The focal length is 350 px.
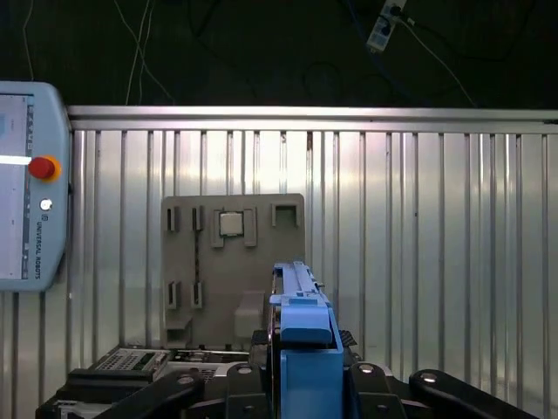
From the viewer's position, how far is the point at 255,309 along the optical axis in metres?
0.378

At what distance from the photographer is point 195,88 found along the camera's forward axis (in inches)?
53.24

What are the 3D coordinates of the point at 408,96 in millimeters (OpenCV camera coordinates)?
(521, -462, 1362)

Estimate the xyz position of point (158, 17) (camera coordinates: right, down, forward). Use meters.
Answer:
(-0.470, -0.778, 1.359)

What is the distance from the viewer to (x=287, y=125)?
0.523m

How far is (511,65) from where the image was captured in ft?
4.528

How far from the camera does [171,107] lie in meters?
0.520

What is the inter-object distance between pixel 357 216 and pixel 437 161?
14.9cm

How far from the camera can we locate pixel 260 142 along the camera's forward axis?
52.3cm

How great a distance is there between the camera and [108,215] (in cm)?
51.7

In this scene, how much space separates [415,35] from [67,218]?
1.414m

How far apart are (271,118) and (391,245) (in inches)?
10.43

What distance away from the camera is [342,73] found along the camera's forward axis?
4.441ft

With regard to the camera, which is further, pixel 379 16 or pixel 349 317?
pixel 379 16

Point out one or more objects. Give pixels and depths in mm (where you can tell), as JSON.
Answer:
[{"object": "disk", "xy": [296, 291]}, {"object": "teach pendant", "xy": [26, 210], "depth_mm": 484}]

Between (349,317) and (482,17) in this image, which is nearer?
(349,317)

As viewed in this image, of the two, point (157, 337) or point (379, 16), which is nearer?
point (157, 337)

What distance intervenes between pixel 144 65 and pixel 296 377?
149.4cm
